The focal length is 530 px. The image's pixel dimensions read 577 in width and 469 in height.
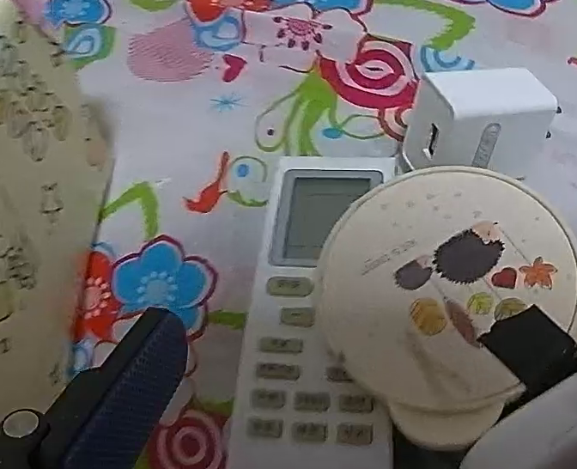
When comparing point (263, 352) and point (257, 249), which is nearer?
point (263, 352)

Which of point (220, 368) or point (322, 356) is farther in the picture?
point (220, 368)

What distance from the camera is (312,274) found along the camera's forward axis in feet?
0.53

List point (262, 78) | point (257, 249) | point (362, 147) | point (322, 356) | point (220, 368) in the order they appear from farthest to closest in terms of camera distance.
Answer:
point (262, 78) > point (362, 147) > point (257, 249) > point (220, 368) > point (322, 356)

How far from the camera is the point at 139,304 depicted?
0.605ft

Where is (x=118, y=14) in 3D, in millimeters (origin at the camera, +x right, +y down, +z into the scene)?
(-115, -135, 306)

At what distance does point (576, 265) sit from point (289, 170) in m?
0.10

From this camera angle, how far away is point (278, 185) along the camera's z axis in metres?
0.18

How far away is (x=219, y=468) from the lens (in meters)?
0.15

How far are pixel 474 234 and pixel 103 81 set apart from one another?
21.4cm

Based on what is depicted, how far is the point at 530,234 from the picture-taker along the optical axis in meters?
0.13

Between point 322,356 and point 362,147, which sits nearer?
point 322,356

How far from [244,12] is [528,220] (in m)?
0.21

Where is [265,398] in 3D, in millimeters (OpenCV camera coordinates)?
(-7, 44, 139)

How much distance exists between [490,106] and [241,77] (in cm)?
13.2

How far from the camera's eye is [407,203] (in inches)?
5.85

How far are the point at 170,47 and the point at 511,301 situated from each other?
22.4 cm

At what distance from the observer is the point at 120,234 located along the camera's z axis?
20.4cm

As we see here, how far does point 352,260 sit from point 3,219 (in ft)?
0.33

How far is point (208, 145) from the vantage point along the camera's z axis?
224mm

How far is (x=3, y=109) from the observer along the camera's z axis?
5.39 inches

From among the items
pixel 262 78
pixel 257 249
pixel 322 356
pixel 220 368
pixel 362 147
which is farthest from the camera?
pixel 262 78

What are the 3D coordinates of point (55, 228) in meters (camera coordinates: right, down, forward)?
(-0.079, 0.000, 0.166)
